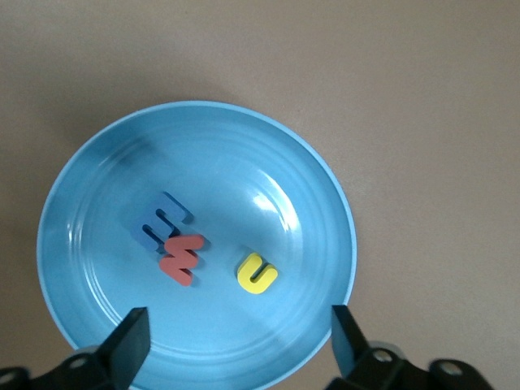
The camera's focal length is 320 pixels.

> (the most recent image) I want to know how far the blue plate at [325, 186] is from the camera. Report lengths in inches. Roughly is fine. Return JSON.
{"value_in": 8}
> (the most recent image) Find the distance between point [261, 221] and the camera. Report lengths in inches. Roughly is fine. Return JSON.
{"value_in": 8}
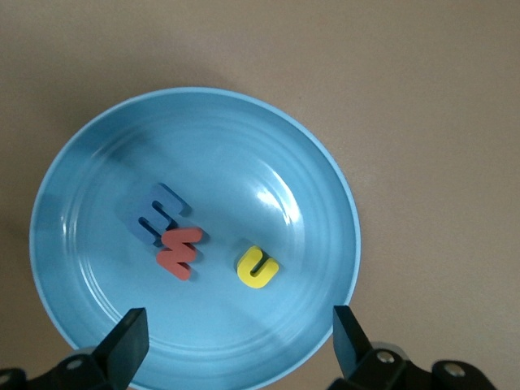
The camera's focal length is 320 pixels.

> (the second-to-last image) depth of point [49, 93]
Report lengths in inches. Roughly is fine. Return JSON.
{"value_in": 8}
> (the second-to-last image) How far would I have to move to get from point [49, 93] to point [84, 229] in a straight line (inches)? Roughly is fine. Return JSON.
{"value_in": 3}
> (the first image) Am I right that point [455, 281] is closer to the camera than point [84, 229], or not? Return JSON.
{"value": false}
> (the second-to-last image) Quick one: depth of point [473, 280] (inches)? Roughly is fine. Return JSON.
{"value_in": 9}
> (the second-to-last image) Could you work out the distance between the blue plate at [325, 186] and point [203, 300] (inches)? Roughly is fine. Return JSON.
{"value_in": 5}
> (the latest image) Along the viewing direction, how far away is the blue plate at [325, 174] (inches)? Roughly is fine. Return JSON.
{"value_in": 8}
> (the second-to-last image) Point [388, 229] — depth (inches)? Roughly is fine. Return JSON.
{"value_in": 9}
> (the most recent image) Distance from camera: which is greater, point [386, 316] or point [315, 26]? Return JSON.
{"value": "point [386, 316]"}
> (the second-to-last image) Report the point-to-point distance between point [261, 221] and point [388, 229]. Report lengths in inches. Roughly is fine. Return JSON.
{"value_in": 4}
